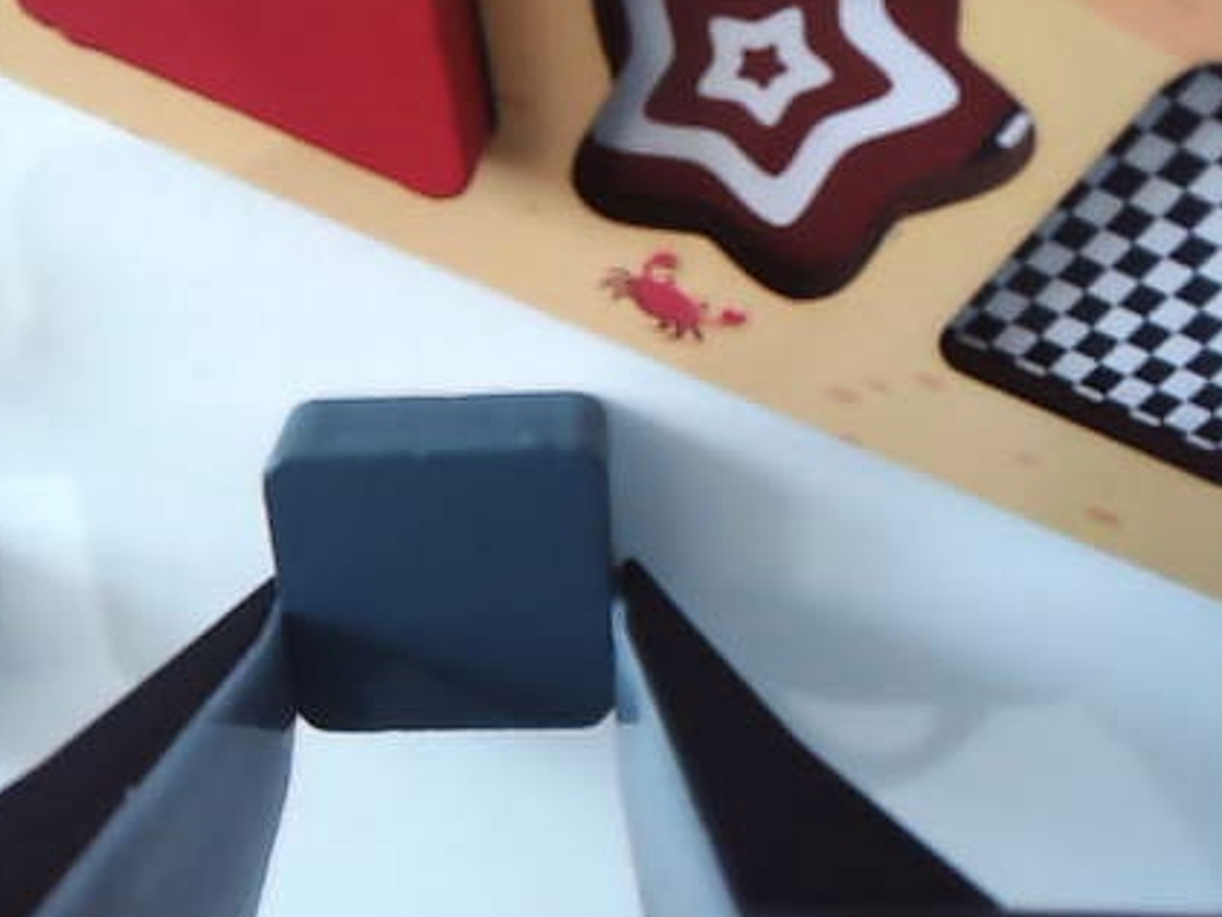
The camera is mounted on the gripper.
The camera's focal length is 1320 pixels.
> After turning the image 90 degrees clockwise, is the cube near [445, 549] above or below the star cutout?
Above.
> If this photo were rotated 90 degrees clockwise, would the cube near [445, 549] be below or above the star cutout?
Above.
